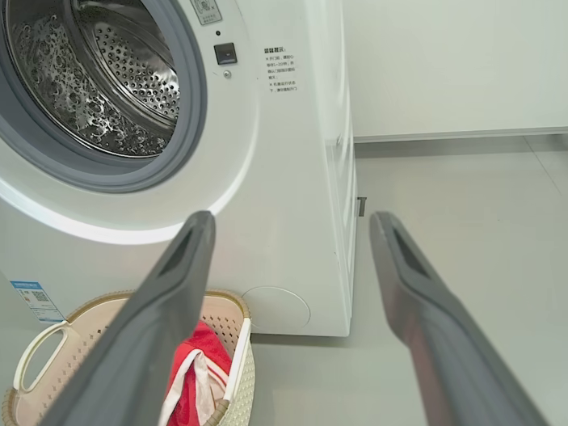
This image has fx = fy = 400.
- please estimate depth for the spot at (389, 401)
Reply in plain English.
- Looking through the camera, the spot at (389, 401) is about 0.546 meters away.
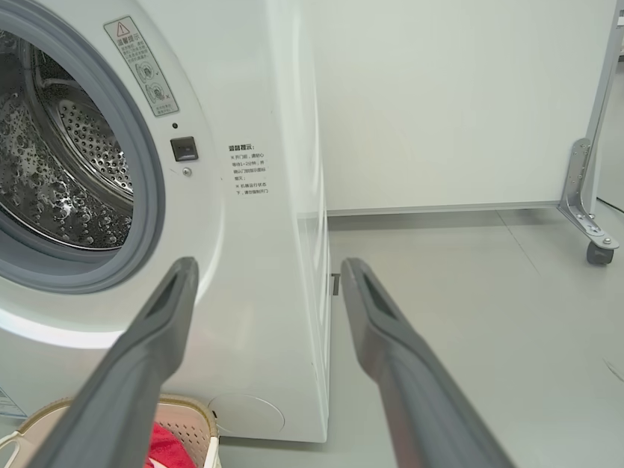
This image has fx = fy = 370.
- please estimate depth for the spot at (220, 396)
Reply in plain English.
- Looking through the camera, the spot at (220, 396) is about 0.463 meters away.
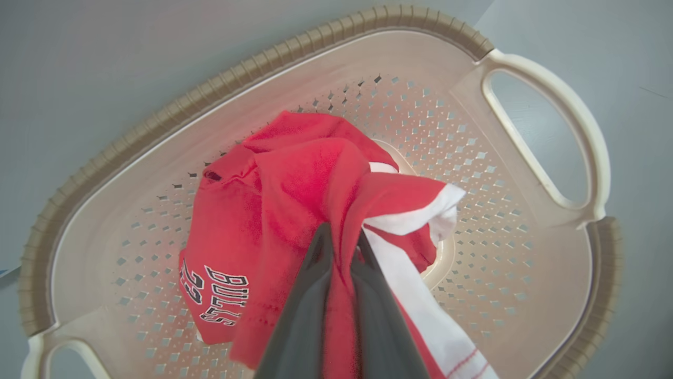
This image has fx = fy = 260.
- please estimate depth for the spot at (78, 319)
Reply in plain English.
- Looking through the camera, the spot at (78, 319) is about 0.134 meters away.
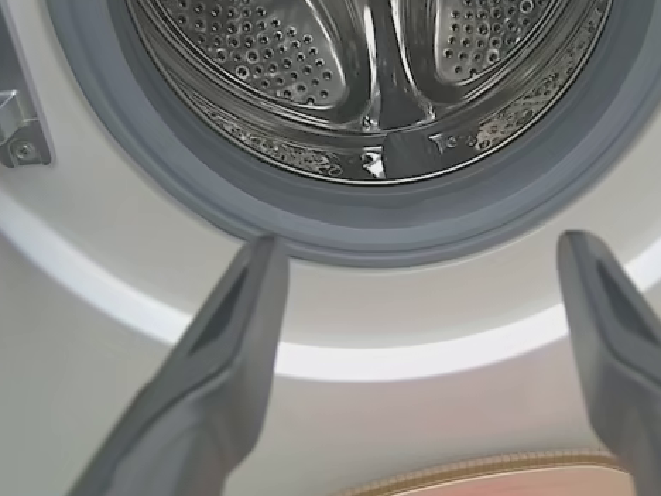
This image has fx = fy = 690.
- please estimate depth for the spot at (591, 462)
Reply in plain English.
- Looking through the camera, the spot at (591, 462) is about 0.459 meters away.
